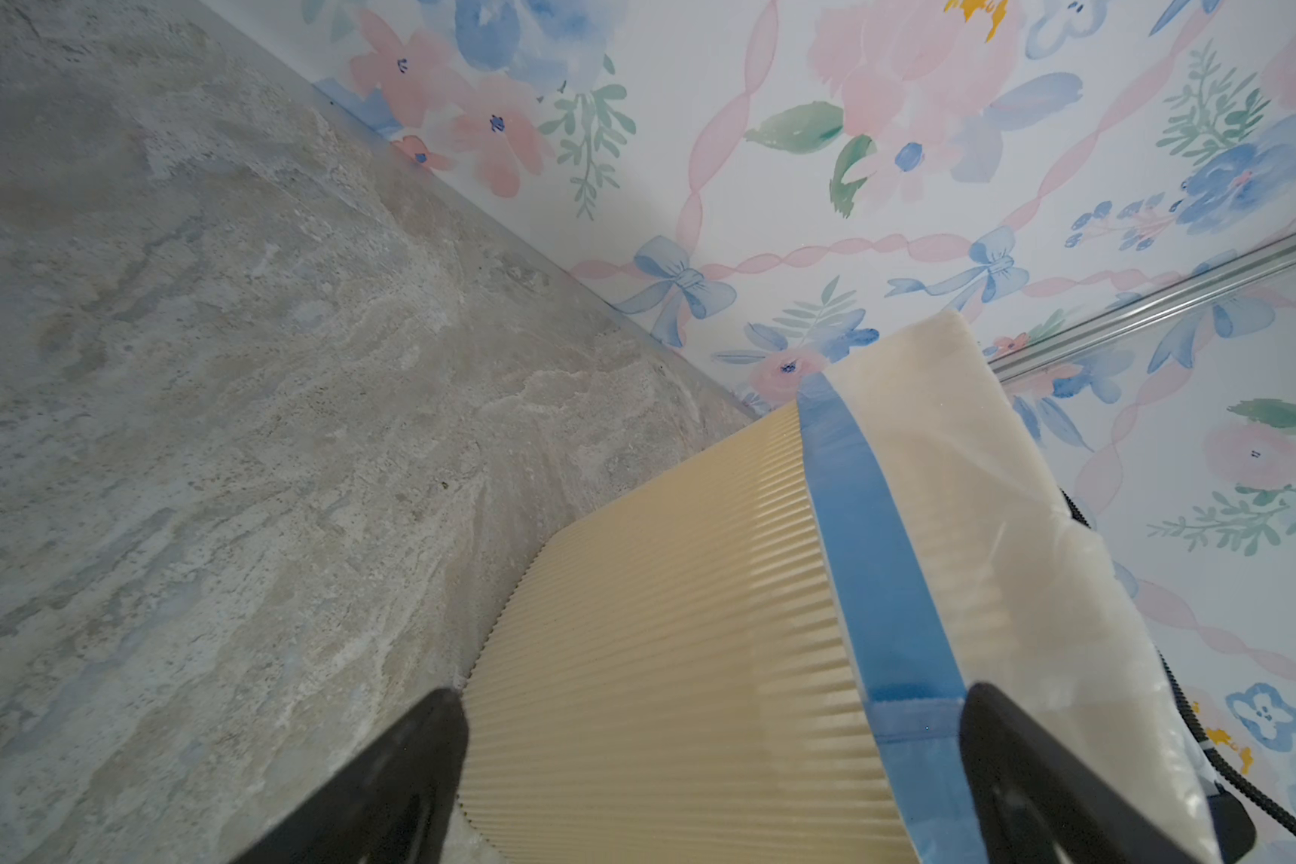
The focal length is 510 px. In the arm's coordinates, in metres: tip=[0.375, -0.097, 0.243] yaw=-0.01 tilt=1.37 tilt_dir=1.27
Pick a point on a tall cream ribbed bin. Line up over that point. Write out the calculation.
Tall cream ribbed bin: at (665, 711)
Going straight down, the gripper lands at: (225, 816)
Gap right in the image ≈ 0.080 m
Gap up in the image ≈ 0.029 m
Image right, in the arm's axes = (cos(yaw), sin(yaw)) = (cos(-0.01), sin(-0.01)) = (1.000, -0.010)
Image up, in the arm's axes = (-sin(yaw), cos(yaw)) = (0.010, 1.000)
Move = gap right · image right + gap up · image up = 0.080 · (1.000, -0.010) + 0.029 · (0.010, 1.000) = (0.080, 0.028) m
New position = tip + move = (0.375, -0.097) + (0.080, 0.028) = (0.455, -0.069) m
Distance to move = √(0.080² + 0.028²) = 0.085 m
Lined up to begin with (within 0.02 m)? 0.085 ≥ 0.02, so no
